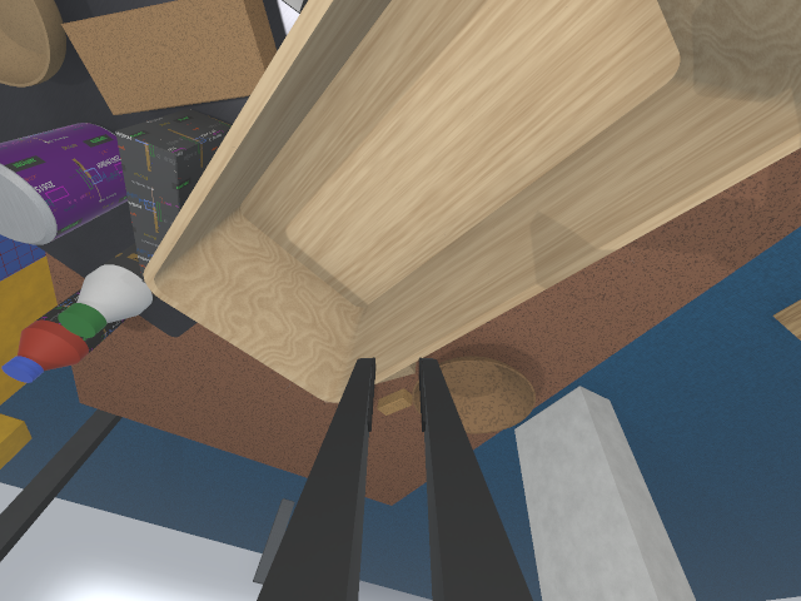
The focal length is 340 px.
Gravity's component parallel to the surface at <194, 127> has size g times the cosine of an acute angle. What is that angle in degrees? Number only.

0

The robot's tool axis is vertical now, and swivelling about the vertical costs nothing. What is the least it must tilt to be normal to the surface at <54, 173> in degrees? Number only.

90

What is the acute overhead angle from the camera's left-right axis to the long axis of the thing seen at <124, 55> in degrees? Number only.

7

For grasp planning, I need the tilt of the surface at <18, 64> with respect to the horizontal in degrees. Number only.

55

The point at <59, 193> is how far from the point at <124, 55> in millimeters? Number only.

119

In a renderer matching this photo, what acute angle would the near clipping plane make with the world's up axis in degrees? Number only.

51

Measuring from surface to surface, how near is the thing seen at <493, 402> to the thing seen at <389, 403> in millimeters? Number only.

29

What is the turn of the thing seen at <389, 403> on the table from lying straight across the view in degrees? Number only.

41

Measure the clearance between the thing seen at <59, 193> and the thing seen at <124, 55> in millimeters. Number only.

41

